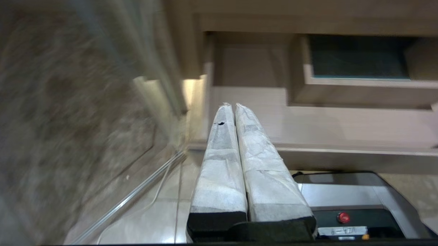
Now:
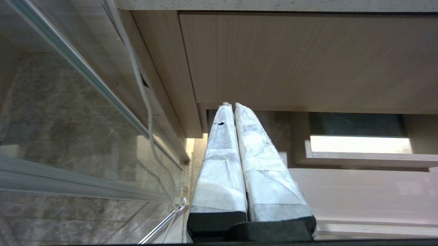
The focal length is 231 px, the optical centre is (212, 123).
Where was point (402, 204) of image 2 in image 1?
[402, 140]
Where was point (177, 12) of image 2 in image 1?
out of view
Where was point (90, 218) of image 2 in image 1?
[87, 166]
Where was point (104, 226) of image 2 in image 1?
[100, 174]
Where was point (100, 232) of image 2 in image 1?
[96, 179]
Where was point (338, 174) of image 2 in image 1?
[338, 111]
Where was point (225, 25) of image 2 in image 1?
out of view
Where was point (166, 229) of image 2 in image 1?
[163, 177]
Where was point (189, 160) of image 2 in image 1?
[187, 110]
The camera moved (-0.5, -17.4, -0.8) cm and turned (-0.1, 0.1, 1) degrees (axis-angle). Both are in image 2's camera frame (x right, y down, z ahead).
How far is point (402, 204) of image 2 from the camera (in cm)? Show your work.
Same point in image 1: (402, 140)
Lens distortion: small
Without the rotation = (402, 140) rotated by (0.1, -0.1, -1) degrees = (402, 136)
Shift in y = 136 − 204 = -68 px
Pixels from centre = 136 − 123 = 13 px
Depth = (focal length × move down − pixels from centre × move ahead) / shift = (231 × (-17.4) − 13 × (-0.8)) / (-68) = (-4019.4 − (-10.4)) / (-68) = -4009 / (-68) = 59.0 cm
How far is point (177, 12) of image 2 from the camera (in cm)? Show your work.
Same point in image 1: out of view, so can't triangulate
Estimated depth ≈ 24.5 cm
